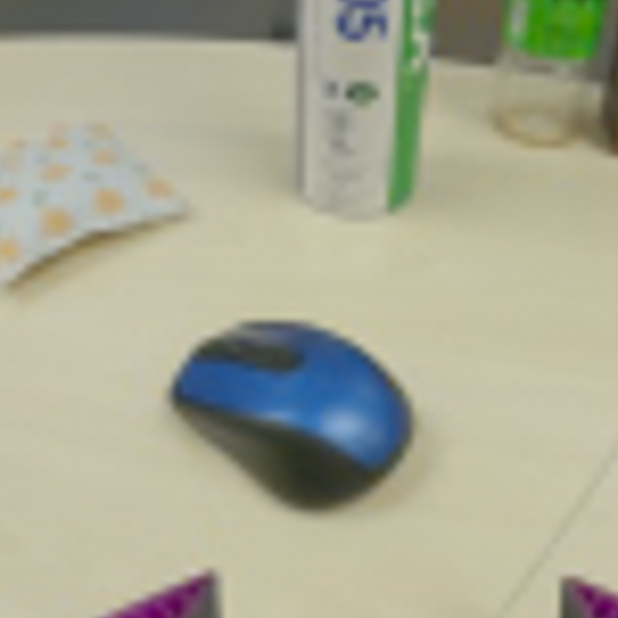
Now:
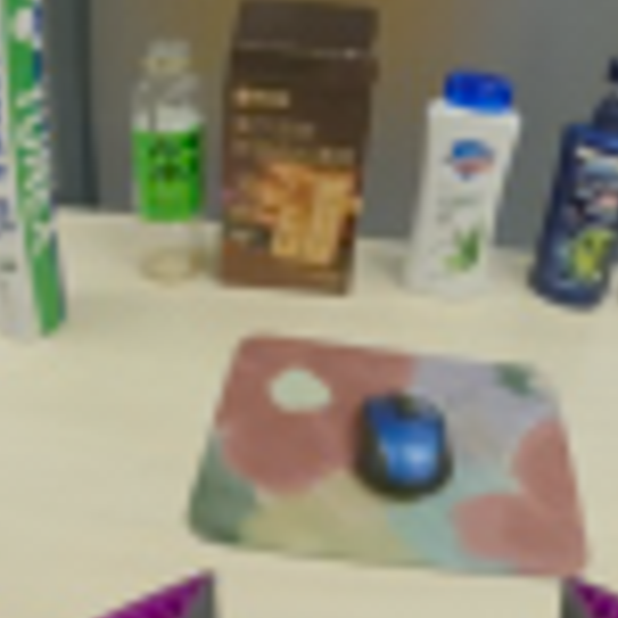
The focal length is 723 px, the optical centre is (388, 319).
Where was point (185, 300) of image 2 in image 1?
[571, 172]
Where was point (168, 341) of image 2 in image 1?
[584, 229]
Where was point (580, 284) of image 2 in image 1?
out of view
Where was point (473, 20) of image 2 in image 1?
out of view
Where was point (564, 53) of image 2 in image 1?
out of view
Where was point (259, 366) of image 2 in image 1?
out of view
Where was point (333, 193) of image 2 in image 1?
out of view
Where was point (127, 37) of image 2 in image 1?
out of view
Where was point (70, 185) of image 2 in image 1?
hidden
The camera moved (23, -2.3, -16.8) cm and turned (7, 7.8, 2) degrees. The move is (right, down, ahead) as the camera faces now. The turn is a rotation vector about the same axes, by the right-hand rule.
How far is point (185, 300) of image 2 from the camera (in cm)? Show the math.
In image 1: (571, 172)
Lens distortion: too large to triangulate
Depth by eye ≈ 61.4 cm
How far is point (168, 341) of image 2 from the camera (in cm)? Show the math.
In image 1: (584, 229)
Lens distortion: too large to triangulate
Depth by eye ≈ 56.5 cm
